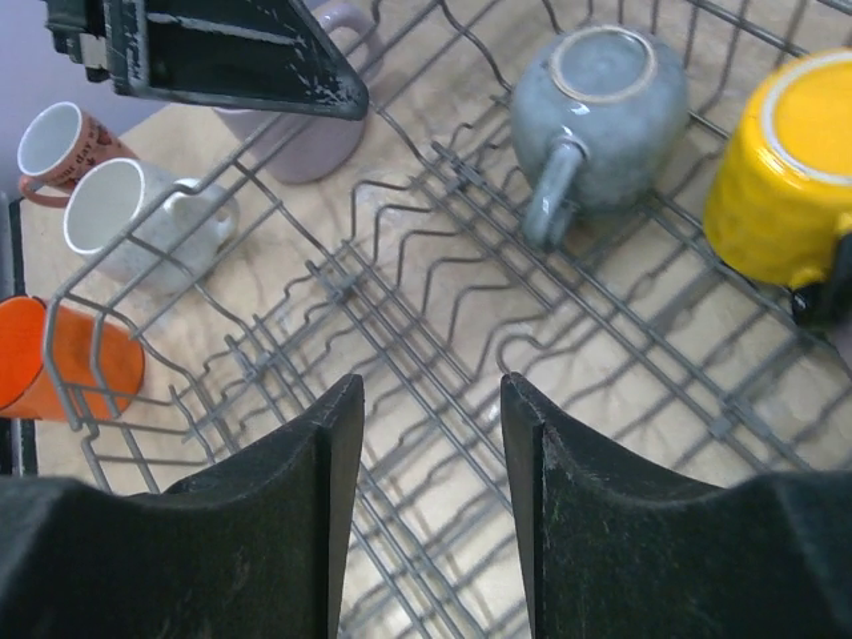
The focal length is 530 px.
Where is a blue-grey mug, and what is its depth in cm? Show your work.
Position in the image: (602, 96)
Edge pixels: (589, 27), (611, 212)
Apparent span = √((611 - 589)² + (212 - 27)²) = 186 px
True span ≈ 9.9 cm
Depth = focal length · true span / apparent span = 530 · 9.9 / 186 = 28.2 cm
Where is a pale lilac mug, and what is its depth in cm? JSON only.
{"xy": [326, 143], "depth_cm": 40.1}
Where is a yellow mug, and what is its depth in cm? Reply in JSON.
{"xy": [779, 200], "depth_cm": 23.5}
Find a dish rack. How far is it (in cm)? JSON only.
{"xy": [421, 293], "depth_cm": 36.9}
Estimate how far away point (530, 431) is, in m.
0.100
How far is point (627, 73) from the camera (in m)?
0.265
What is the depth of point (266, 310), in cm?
40.7
